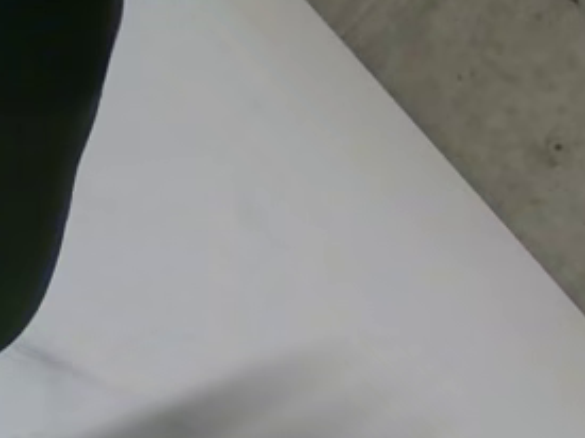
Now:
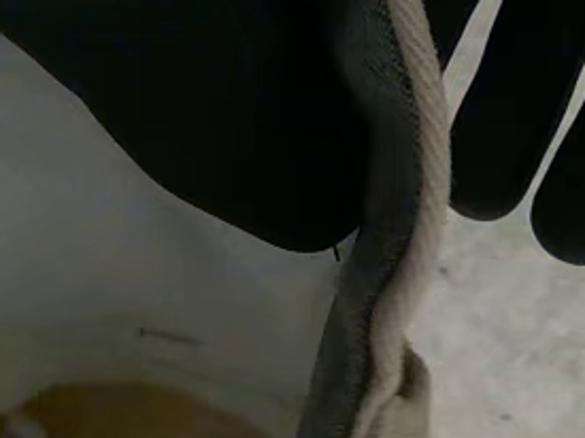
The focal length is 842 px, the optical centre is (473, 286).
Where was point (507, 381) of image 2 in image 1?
out of view
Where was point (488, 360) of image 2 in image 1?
out of view
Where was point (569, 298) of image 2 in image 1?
out of view
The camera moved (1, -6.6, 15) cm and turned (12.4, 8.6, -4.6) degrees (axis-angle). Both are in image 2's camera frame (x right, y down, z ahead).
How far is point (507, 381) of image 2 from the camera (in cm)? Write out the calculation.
In image 1: out of view, so can't triangulate
Estimated depth ≈ 55.0 cm
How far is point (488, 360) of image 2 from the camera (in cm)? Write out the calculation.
In image 1: out of view, so can't triangulate
Estimated depth ≈ 55.3 cm
